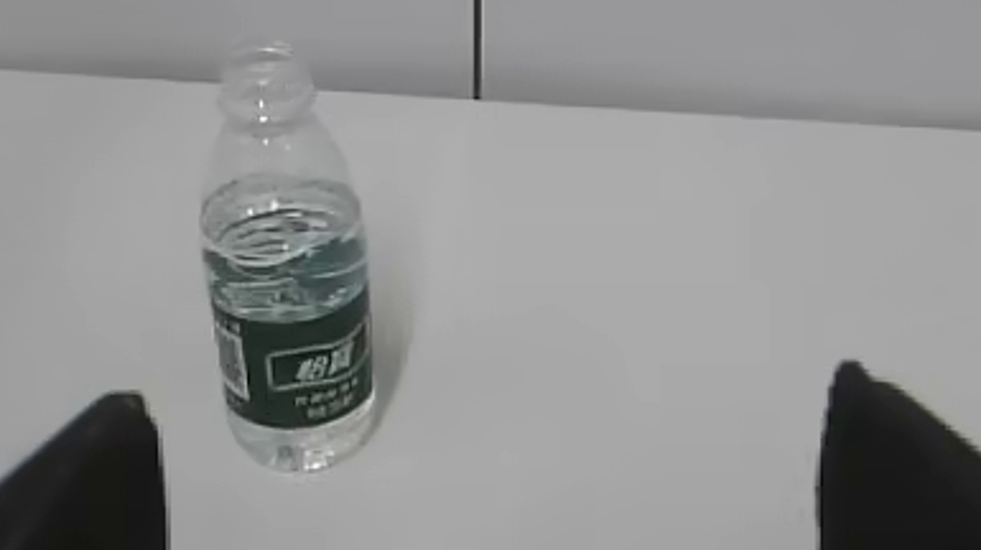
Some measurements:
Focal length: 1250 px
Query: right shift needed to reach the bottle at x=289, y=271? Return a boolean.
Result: false
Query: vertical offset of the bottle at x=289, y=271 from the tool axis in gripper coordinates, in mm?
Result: down by 138
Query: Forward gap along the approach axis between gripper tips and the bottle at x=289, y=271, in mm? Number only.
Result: 302
